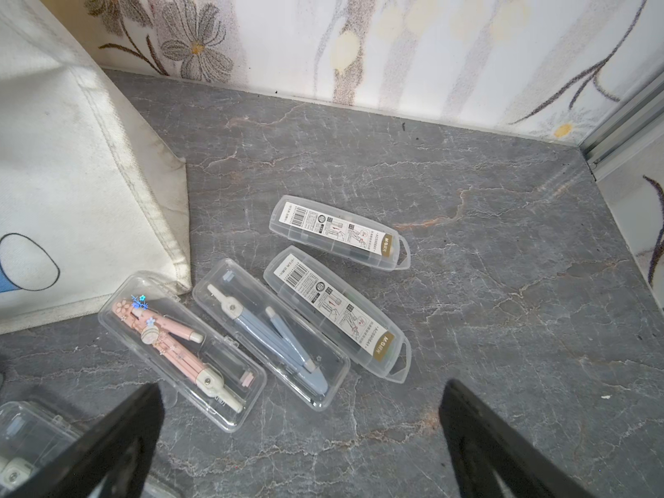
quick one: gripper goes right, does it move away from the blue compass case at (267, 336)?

yes

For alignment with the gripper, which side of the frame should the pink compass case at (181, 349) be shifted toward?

right

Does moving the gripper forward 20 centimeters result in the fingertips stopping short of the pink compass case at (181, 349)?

no

